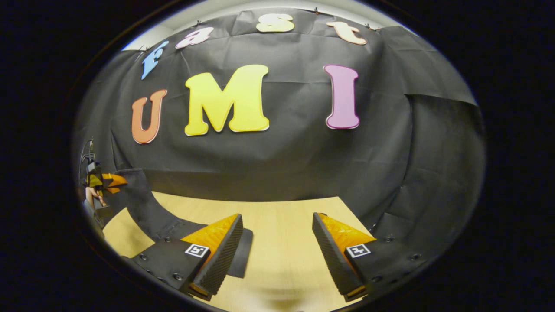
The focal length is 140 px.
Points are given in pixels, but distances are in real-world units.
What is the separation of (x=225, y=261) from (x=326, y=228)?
0.088m

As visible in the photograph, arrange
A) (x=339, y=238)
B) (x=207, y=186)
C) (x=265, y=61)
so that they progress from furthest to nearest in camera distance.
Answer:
1. (x=207, y=186)
2. (x=265, y=61)
3. (x=339, y=238)

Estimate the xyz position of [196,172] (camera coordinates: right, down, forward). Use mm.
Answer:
(-412, 73, 622)

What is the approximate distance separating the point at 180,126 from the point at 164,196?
55.3cm

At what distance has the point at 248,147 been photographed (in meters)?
0.596

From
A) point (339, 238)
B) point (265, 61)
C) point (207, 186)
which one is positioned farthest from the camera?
point (207, 186)

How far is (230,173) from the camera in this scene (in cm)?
63.4

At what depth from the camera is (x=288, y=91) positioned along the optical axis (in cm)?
53.2

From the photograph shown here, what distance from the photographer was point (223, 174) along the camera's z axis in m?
0.635

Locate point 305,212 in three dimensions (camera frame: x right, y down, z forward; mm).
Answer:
(123, 272, 584)

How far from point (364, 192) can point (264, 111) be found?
673 mm

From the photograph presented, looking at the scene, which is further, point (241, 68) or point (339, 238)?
point (241, 68)

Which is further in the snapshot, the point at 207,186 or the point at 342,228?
the point at 207,186

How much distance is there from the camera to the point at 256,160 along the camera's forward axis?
24.06 inches

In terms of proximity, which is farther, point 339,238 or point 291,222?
point 291,222

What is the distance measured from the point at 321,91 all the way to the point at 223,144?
0.503 metres

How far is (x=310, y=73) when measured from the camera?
503mm

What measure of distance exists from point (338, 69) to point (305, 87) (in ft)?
0.629

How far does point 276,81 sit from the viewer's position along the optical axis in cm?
52.3

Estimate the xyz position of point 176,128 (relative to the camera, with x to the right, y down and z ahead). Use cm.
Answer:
(-51.1, -17.6, 55.1)

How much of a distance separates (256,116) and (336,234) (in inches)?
22.14

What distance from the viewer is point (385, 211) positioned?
25.09 inches

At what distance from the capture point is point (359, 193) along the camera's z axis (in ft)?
2.063
